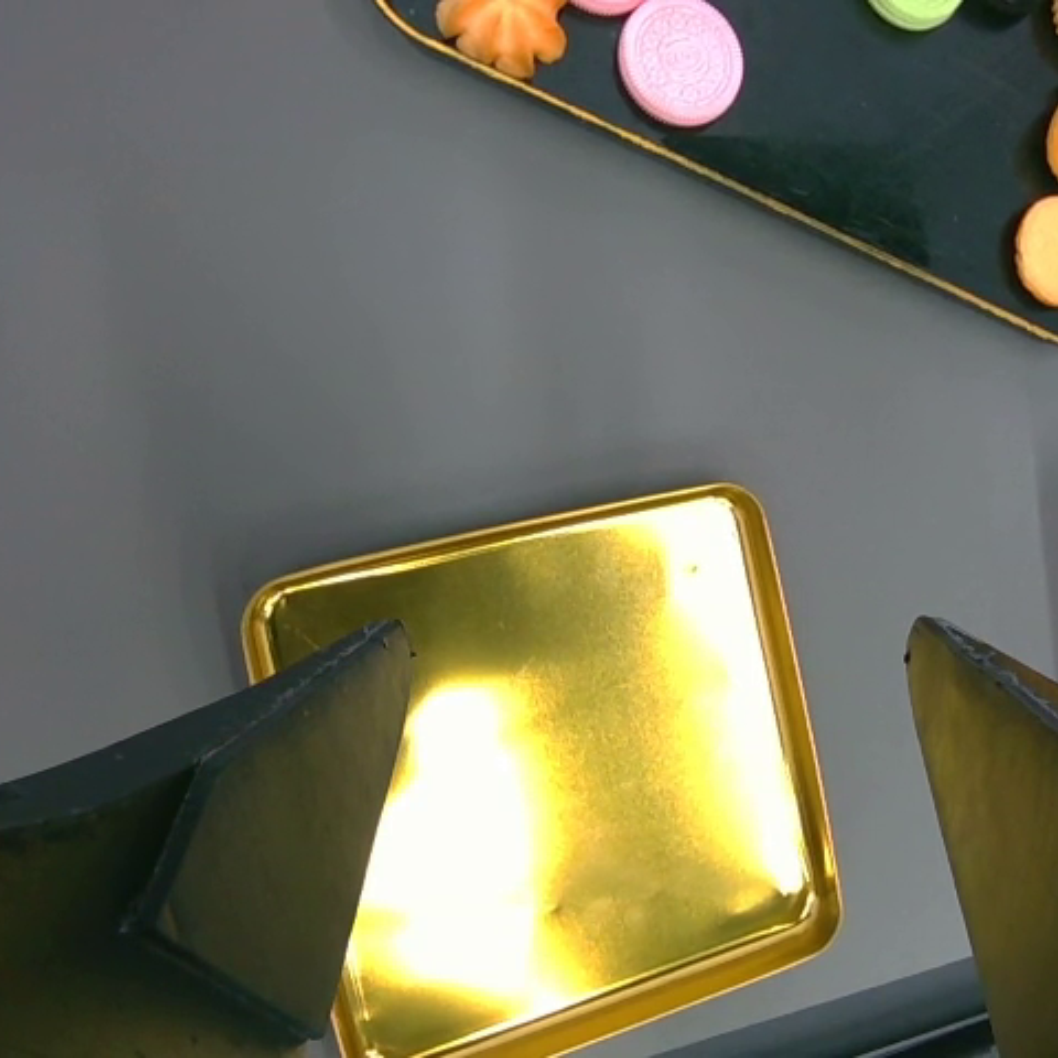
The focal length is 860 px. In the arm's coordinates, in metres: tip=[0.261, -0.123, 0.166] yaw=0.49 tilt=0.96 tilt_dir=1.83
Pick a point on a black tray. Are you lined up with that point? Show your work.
Black tray: pixel (887, 137)
Going straight down, the gripper lands at: (529, 608)
Error right in the image ≈ 0.134 m
Error up in the image ≈ 0.177 m
Image right, in the arm's axes = (cos(yaw), sin(yaw)) = (cos(0.49), sin(0.49)) = (0.882, 0.471)
Image up, in the arm's axes = (-sin(yaw), cos(yaw)) = (-0.471, 0.882)
Move = error right × image right + error up × image up = 0.134 × (0.882, 0.471) + 0.177 × (-0.471, 0.882) = (0.035, 0.219) m
New position = tip + move = (0.261, -0.123) + (0.035, 0.219) = (0.296, 0.096) m
Length of the move = √(0.035² + 0.219²) = 0.222 m
Lined up (within 0.02 m)? 0.222 ≥ 0.02, so no
